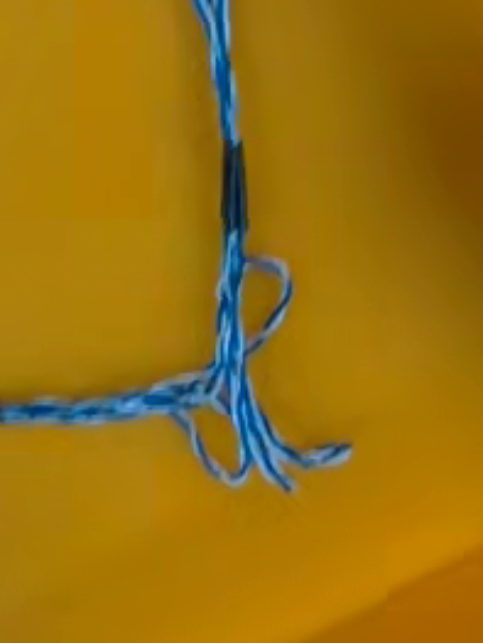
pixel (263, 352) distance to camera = 22.4 centimetres
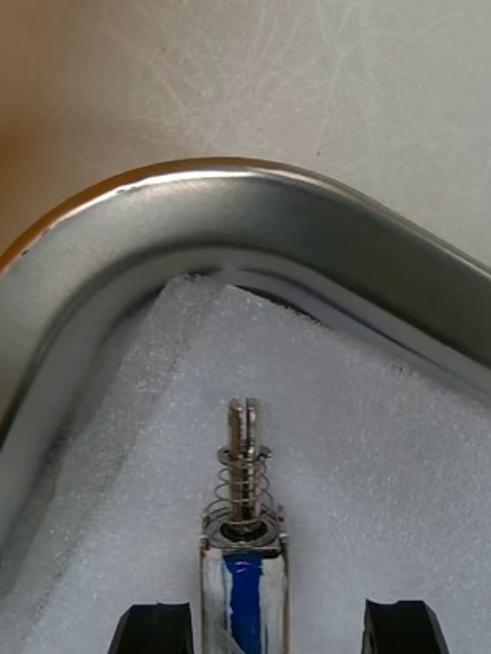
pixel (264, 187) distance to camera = 8.0 centimetres
